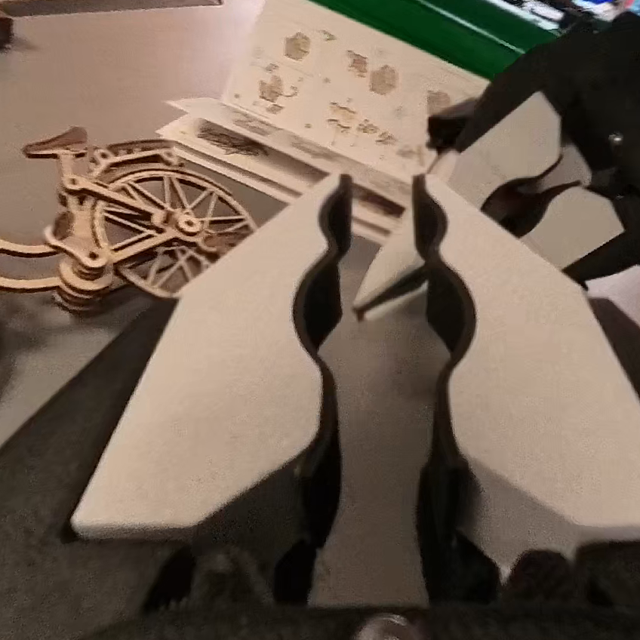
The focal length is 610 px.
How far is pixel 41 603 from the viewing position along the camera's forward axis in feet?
0.21

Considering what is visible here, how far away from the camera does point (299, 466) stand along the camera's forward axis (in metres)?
0.07

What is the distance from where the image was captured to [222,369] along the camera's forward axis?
0.282 feet

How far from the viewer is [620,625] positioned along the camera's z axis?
0.175ft

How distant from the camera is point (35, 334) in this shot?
21.4 centimetres

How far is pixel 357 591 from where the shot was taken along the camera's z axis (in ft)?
0.59

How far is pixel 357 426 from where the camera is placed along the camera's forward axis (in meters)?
0.23

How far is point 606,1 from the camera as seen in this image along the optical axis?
3896mm

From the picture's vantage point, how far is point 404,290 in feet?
0.69
